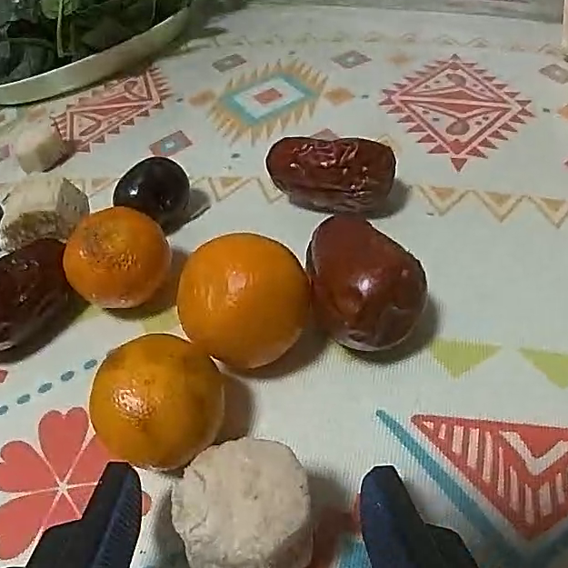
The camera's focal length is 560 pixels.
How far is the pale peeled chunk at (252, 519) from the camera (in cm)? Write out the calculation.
True size ≈ 2.6 cm
Edge pixels: (178, 536), (314, 506)
Size in pixels = √((314 − 178)² + (536 − 506)²) = 139 px
Distance from the camera = focal length × true size / size in pixels = 560 × 2.6 / 139 = 10.5 cm
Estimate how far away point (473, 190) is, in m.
0.188
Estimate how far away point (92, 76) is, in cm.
30.6
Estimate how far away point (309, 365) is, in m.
0.154
